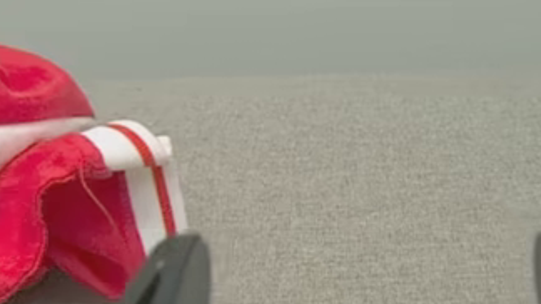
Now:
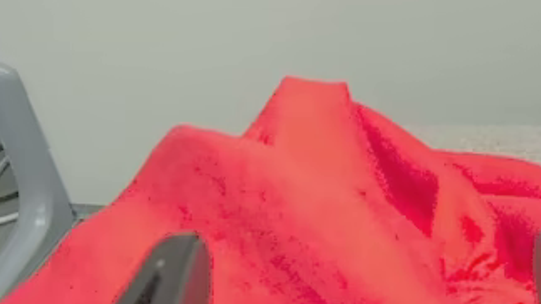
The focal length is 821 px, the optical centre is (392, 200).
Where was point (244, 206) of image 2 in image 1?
out of view
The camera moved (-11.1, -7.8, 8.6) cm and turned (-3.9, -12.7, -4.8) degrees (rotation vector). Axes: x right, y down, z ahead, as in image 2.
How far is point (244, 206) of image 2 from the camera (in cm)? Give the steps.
In image 1: out of view, so can't triangulate
Estimated depth ≈ 17.4 cm
